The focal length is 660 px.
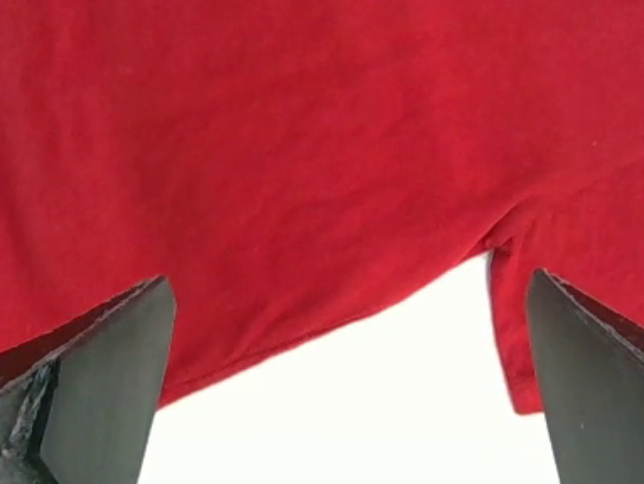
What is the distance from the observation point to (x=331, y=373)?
0.352 meters

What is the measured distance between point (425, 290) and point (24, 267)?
19.9 cm

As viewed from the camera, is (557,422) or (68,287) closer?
(557,422)

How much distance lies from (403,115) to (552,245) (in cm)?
11.6

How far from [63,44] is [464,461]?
30.2 centimetres

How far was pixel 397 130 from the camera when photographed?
0.340 m

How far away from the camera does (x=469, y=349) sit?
1.215 ft

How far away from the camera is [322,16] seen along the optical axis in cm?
32.4

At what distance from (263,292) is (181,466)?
0.097 metres

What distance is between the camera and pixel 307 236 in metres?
0.336

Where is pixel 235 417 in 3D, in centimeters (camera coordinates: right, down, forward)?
(-4.4, 8.9, 34.3)

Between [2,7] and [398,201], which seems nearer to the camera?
[2,7]

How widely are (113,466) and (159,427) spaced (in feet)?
0.750

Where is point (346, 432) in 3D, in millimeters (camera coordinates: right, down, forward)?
(13, 102, 359)

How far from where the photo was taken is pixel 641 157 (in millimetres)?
379

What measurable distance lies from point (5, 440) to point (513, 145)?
0.320 meters

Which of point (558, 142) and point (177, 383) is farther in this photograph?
point (558, 142)

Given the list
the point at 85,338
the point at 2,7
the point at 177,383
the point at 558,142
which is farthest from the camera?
the point at 558,142

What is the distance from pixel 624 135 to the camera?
0.374 m

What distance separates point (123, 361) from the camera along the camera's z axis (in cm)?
12.0

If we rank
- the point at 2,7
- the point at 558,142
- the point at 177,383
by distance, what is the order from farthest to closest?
the point at 558,142
the point at 177,383
the point at 2,7

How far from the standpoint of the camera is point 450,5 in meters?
0.340

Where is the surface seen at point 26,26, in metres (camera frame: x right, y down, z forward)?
(-0.131, -0.096, 0.292)
